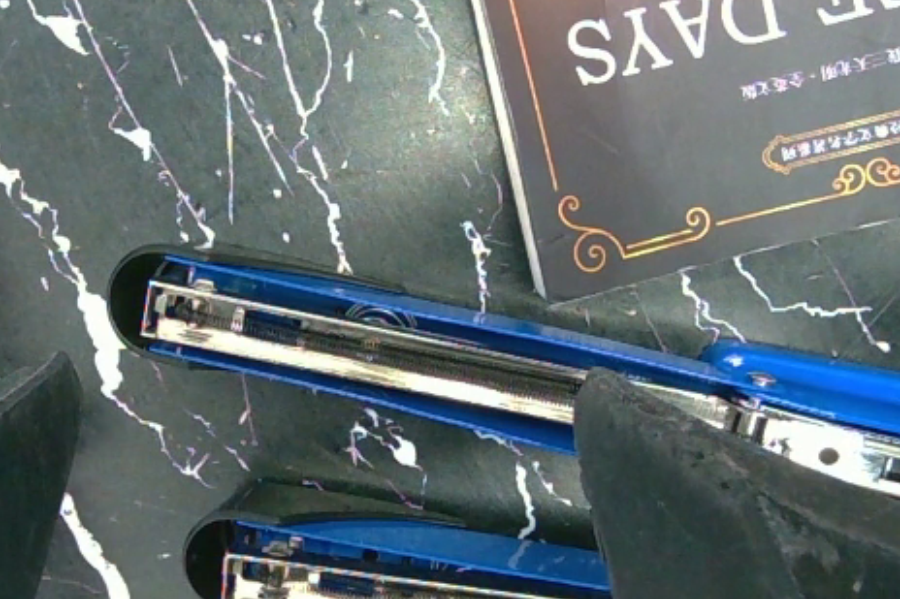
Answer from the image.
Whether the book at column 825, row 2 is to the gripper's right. yes
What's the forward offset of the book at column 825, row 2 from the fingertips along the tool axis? roughly 7.3 cm
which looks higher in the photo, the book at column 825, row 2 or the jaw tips the book at column 825, row 2
